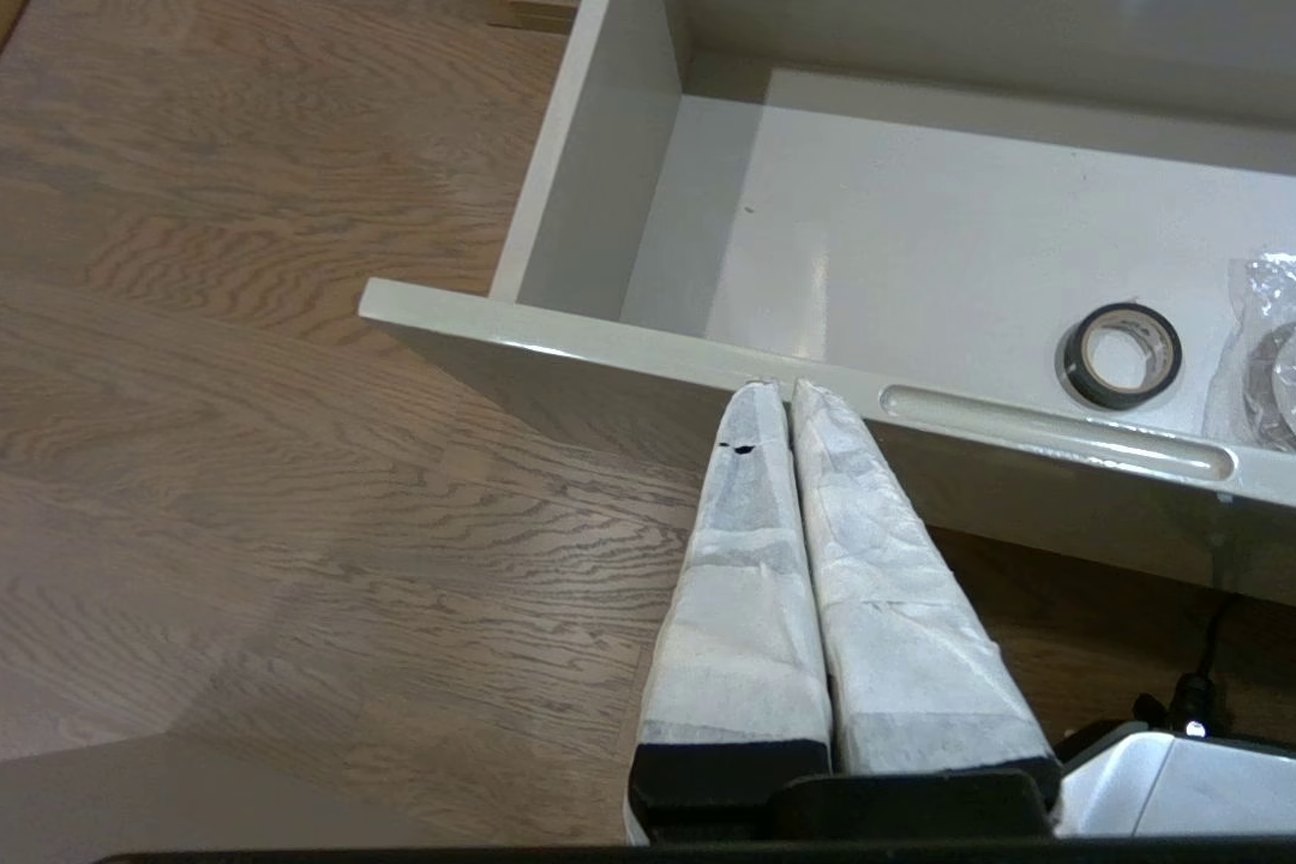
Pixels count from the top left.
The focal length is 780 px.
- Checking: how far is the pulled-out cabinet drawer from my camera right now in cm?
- Somewhere near 54.1 cm.
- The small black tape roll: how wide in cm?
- Probably around 7.1 cm.
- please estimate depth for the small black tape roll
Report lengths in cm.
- 48.8 cm from the camera.
